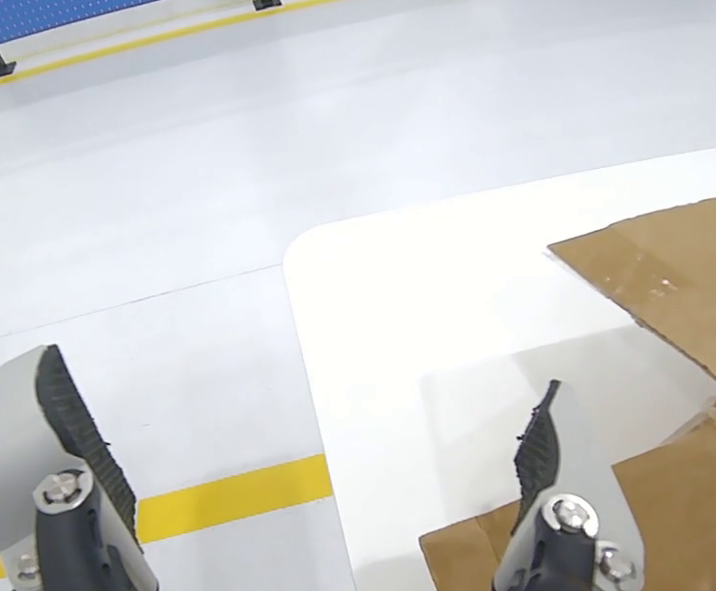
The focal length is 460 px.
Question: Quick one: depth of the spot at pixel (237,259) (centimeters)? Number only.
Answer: 136

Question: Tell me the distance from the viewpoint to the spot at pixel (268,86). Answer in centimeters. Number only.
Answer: 195

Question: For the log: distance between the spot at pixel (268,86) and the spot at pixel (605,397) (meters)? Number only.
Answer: 1.93

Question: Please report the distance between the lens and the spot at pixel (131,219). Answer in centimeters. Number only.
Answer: 148

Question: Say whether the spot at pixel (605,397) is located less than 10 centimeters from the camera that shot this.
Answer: no

